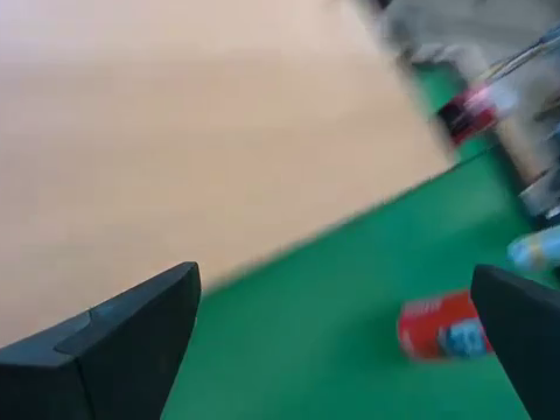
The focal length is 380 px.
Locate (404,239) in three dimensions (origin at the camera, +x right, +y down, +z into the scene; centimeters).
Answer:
(15.0, 3.6, 44.7)

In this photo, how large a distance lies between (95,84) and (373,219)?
33.4 cm

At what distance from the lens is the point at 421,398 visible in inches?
14.68

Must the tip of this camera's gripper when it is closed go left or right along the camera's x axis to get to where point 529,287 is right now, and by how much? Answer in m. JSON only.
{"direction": "right", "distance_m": 0.041}

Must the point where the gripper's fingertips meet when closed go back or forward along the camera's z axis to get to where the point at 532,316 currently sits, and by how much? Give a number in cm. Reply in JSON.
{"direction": "back", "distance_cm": 2.9}

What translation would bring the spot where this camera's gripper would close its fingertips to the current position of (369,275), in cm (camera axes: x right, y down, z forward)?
(7.9, 5.1, 29.1)

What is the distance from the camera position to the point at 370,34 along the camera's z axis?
11.59 inches

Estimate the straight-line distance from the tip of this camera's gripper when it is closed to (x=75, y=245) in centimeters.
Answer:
9.5

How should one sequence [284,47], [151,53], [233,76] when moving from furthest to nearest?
[284,47], [233,76], [151,53]

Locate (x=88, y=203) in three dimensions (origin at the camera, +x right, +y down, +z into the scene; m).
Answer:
(-0.072, -0.002, 0.146)

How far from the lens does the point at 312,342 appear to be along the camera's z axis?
339 millimetres

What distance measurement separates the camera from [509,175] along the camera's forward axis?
631mm

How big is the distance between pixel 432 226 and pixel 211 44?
14.95 inches

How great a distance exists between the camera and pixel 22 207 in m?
0.135

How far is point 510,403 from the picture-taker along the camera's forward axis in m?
0.432

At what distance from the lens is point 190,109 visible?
0.606ft

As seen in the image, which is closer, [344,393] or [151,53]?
[151,53]

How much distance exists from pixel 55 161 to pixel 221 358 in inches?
8.08

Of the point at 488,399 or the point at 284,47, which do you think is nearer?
the point at 284,47

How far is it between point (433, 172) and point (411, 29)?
0.449 metres

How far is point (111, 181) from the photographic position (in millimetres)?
153

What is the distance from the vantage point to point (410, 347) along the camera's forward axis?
378 millimetres

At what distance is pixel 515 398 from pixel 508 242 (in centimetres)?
22.6

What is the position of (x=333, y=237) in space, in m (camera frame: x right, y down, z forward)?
(0.056, 0.029, 0.395)

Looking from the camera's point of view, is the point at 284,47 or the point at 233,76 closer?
the point at 233,76

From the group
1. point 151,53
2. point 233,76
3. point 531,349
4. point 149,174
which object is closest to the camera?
point 531,349

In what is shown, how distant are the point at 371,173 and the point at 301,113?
2.25 inches
